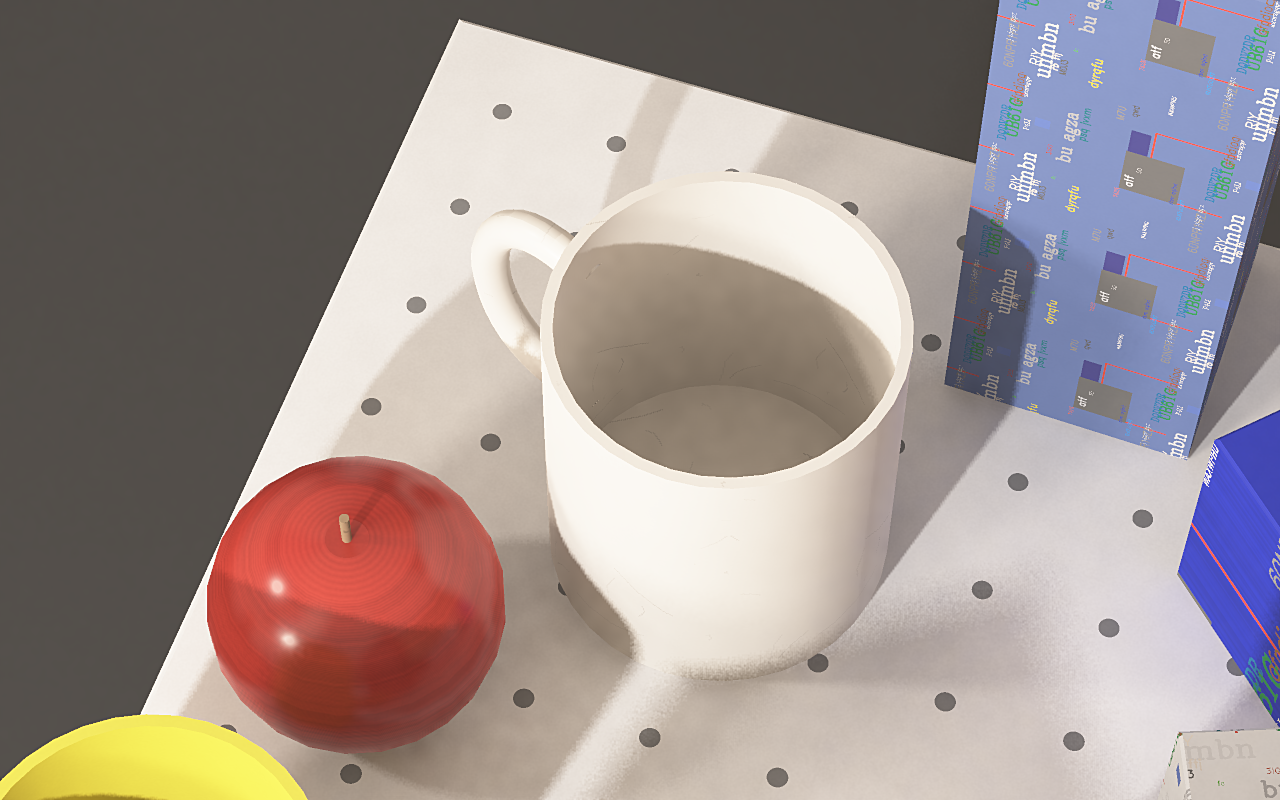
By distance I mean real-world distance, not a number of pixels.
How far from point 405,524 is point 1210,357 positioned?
21.1cm

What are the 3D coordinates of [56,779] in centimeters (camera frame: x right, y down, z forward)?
(-13.5, 8.8, 81.9)

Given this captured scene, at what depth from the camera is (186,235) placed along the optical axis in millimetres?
1722

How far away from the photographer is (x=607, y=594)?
90.2 centimetres

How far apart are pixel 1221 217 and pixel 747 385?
157mm

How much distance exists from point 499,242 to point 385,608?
0.332 ft

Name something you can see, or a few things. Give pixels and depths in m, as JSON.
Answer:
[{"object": "mug", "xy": [713, 384], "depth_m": 0.961}]

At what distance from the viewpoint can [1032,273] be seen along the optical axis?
90.5 cm

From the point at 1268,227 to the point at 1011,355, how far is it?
81.4 centimetres

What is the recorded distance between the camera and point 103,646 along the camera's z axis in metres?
1.61

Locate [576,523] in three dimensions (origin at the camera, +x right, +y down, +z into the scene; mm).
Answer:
(-16, 31, 887)

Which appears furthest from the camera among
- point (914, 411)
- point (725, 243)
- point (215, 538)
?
point (215, 538)

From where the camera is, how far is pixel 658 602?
88.9cm

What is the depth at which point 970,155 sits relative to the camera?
68.77 inches

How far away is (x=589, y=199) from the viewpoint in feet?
3.27

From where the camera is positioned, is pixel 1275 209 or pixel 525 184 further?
pixel 1275 209

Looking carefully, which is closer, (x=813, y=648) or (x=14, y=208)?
(x=813, y=648)

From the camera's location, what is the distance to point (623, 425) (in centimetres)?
95.5
